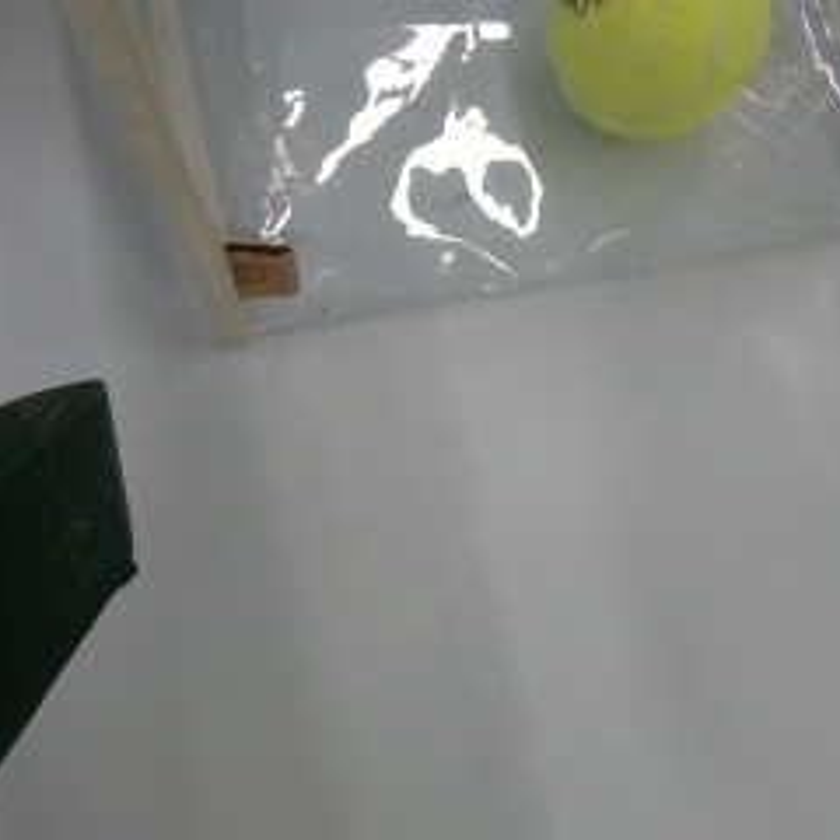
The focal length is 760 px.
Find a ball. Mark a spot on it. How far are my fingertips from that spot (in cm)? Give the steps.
Where the fingertips would meet: pixel (506, 463), depth: about 11.2 cm
Ball: pixel (663, 61), depth: about 22.6 cm
Forward = object depth - fingertip depth = 22.6 - 11.2 = 11.4 cm
Right of the fingertips: about 5.6 cm
Down from the fingertips: about -11.3 cm
Total distance = sqrt(forward^2 + right^2 + down^2) = sqrt(11.4^2 + 5.6^2 + (-11.3)^2) = 17.0 cm
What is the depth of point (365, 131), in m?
0.266
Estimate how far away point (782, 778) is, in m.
0.238
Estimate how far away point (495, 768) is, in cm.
23.3
